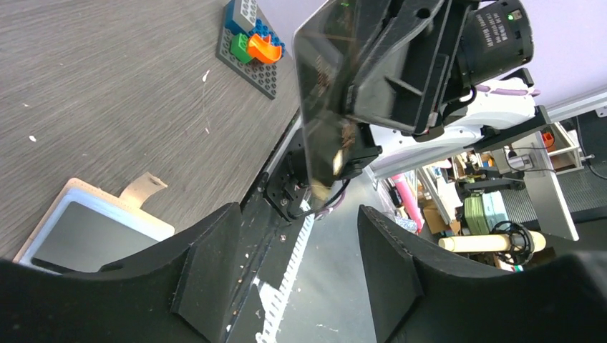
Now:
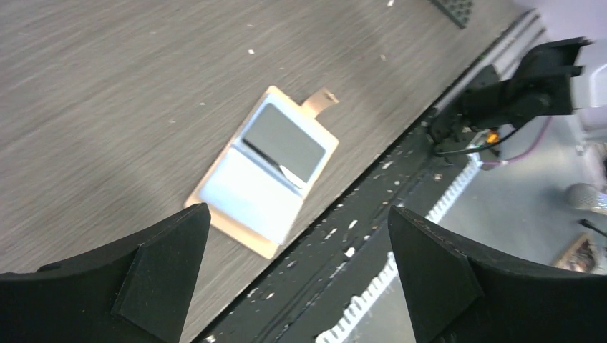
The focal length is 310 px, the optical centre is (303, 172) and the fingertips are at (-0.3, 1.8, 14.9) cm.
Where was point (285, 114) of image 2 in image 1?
[98, 211]
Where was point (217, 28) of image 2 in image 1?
out of view
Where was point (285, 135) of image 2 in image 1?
[101, 237]
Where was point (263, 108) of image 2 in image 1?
[62, 210]
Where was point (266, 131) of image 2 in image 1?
[69, 238]
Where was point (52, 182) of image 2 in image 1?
out of view
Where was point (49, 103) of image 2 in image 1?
out of view
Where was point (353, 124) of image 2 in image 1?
[189, 205]
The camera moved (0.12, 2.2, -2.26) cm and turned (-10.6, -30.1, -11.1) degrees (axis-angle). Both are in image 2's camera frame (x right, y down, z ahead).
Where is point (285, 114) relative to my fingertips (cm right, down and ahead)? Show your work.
Match in image 1: (98, 211)
Lens distortion: small
Corrected for the turn = (98, 211) rotated by (10.6, 30.1, 11.1) degrees = (286, 132)
Shift in y = 132 - 114 = 18 px
Pixels from centre = 132 - 172 = -40 px
Depth = (focal length · move down - pixels from centre · move ahead) / shift = (310 · 2.2 - (-40) · (-2.26)) / 18 = (682 - 90.4) / 18 = 591.6 / 18 = 32.9 cm
Right of the camera = (x - centre x) · depth / focal length = (285 - 303) · 32.9 / 310 = -1.9 cm
Down from the camera = (y - centre y) · depth / focal length = (114 - 172) · 32.9 / 310 = -6.2 cm
Offset = (right, down, depth) - fingertips = (-1.9, -6.2, 32.9) - (-0.3, 1.8, 14.9) = (-1.6, -8.0, 18.0) cm
Is that point where the fingertips would close? no
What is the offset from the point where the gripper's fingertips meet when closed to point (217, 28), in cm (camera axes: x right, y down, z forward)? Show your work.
Match in image 1: out of view, so can't triangulate
Depth ≈ 31.7 cm
Right of the camera = (x - centre x) · depth / focal length = (217 - 303) · 31.7 / 310 = -8.8 cm
Down from the camera = (y - centre y) · depth / focal length = (28 - 172) · 31.7 / 310 = -14.7 cm
Offset = (right, down, depth) - fingertips = (-8.8, -14.7, 31.7) - (-0.3, 1.8, 14.9) = (-8.5, -16.5, 16.8) cm
Is that point where the fingertips would close? no
